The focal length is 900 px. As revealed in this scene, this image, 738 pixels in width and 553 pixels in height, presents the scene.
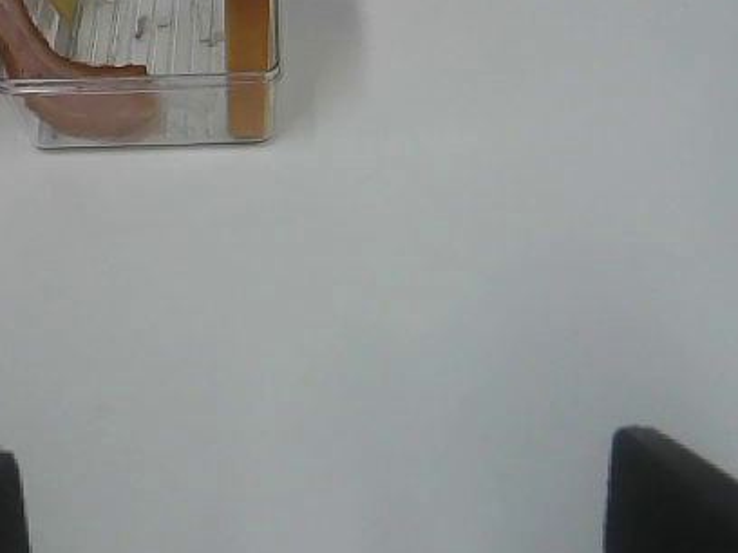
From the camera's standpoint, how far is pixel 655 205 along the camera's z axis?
17.48 inches

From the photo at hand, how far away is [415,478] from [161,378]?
0.368ft

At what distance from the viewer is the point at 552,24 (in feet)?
1.694

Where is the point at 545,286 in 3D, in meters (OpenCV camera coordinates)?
(0.079, 0.004, 0.414)

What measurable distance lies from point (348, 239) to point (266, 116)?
7.4cm

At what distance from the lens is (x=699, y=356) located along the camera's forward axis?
1.301 ft

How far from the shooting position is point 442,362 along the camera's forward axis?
387 millimetres

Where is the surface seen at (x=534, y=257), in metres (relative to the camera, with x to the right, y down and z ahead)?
(0.076, -0.009, 0.423)

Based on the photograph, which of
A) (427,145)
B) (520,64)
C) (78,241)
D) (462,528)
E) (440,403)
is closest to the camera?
(462,528)

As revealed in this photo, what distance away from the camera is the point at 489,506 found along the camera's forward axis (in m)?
0.353

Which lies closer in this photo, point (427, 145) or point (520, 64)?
point (427, 145)

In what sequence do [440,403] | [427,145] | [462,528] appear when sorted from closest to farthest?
[462,528] < [440,403] < [427,145]

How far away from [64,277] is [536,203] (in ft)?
0.736

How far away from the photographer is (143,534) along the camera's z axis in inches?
13.30

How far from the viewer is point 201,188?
43.5 cm

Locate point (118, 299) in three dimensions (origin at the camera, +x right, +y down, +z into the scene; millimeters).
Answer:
(-112, 10, 397)

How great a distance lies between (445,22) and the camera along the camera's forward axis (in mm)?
514

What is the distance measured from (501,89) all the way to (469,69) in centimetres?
2.2

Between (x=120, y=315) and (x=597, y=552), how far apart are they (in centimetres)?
21.7

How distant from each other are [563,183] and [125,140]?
0.217 meters

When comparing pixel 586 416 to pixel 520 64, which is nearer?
pixel 586 416

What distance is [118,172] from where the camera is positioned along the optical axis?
1.439 ft

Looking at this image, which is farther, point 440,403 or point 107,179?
point 107,179
